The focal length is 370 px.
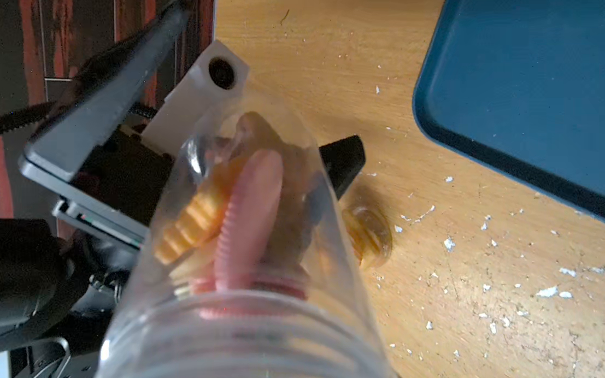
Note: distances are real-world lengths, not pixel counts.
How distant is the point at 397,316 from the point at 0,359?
34.6 cm

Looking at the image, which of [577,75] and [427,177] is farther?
[427,177]

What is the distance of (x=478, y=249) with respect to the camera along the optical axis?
331mm

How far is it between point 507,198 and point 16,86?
2.135 feet

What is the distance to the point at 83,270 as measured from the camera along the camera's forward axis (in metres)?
0.19

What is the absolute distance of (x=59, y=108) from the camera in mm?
123

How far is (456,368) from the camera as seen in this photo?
1.174ft

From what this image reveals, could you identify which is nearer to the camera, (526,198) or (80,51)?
(526,198)

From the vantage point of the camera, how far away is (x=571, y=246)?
0.28 m

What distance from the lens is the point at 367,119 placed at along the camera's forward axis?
0.40 metres

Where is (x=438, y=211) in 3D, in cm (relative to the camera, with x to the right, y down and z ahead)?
(11.6, 1.8, 35.3)

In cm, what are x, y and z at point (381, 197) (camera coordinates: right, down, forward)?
(7.6, 0.7, 39.6)

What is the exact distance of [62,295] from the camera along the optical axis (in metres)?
0.18

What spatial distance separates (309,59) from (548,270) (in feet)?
0.99

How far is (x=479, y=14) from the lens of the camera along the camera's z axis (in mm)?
305

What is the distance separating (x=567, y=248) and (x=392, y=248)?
14.0 centimetres

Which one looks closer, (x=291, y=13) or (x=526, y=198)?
(x=526, y=198)
